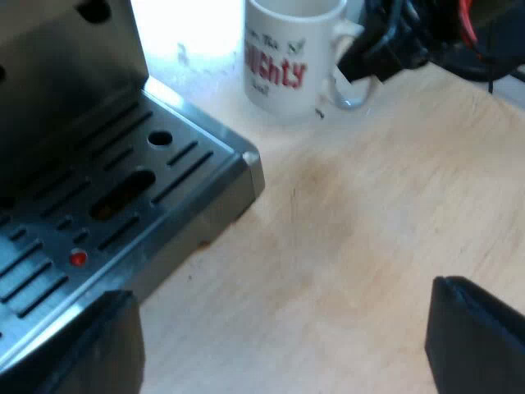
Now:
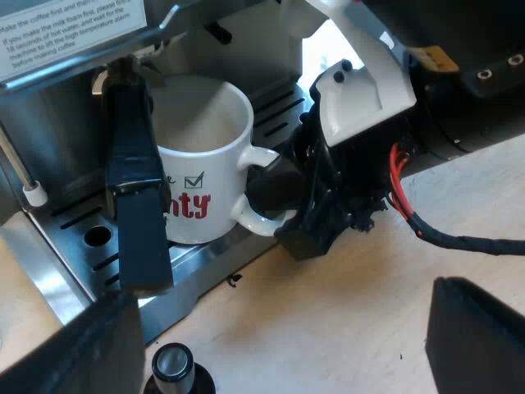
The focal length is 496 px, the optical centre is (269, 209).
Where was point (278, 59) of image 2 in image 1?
[112, 68]
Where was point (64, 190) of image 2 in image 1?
out of view
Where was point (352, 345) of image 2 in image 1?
out of view
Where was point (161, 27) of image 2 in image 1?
out of view
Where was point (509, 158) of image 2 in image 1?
[394, 150]
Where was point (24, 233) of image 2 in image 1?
out of view
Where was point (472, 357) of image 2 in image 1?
on the gripper
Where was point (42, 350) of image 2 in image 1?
on the gripper
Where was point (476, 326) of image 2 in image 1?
on the gripper
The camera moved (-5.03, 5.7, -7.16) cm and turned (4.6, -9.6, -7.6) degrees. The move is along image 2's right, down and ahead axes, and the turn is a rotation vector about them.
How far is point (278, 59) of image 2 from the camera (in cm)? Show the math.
Same point in image 1: (112, 68)
Lens distortion: small
Without the rotation = (112, 68) rotated by (-4.6, 9.6, 7.6) degrees = (218, 101)
Shift in x = 218 − 278 = -60 px
Pixels from centre = 218 − 269 = -51 px
Depth = (focal length × move right − pixels from centre × move ahead) / shift = (496 × (-5.03) − (-51) × (-7.16)) / (-60) = (-2494.88 − 365.16) / (-60) = -2860.04 / (-60) = 47.7 cm
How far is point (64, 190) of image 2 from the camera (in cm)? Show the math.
Same point in image 1: out of view, so can't triangulate
Depth ≈ 38.9 cm
